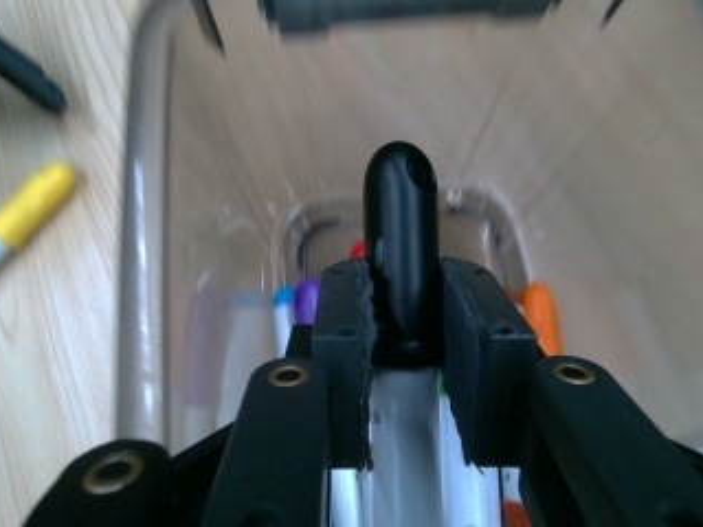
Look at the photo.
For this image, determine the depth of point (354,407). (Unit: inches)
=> about 3.0in
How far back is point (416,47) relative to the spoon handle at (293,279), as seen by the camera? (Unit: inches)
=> This image doesn't seem to have a spoon handle in it.
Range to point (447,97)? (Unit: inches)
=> about 10.7in
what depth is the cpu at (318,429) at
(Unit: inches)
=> No cpu in view, so I can't say.
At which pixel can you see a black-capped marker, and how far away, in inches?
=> (400,249), 4.2in
